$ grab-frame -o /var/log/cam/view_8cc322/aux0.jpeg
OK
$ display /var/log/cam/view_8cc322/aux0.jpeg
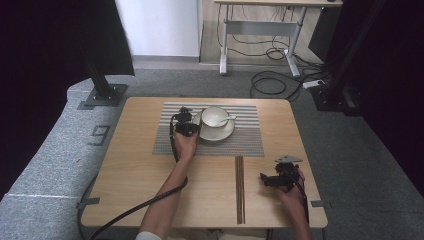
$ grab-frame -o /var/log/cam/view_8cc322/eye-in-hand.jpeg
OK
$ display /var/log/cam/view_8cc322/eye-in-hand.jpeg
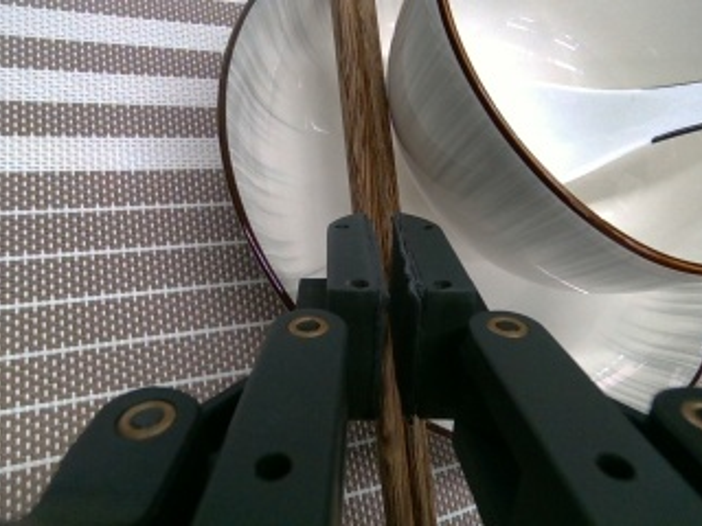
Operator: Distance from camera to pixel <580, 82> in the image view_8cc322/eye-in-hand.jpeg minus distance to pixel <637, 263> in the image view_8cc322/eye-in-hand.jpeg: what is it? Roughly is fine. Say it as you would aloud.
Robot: six centimetres
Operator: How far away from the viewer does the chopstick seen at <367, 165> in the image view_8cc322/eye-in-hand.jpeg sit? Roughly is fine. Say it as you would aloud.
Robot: twelve centimetres
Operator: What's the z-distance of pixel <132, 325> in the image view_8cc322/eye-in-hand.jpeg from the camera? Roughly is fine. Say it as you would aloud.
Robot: thirteen centimetres
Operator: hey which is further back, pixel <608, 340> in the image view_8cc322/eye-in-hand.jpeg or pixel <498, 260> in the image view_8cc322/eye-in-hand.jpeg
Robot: pixel <608, 340> in the image view_8cc322/eye-in-hand.jpeg
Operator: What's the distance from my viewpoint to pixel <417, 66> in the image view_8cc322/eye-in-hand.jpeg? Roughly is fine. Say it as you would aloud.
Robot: eleven centimetres
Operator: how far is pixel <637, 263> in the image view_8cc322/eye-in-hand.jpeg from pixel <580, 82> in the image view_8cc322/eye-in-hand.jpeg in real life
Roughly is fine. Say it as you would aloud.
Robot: nine centimetres
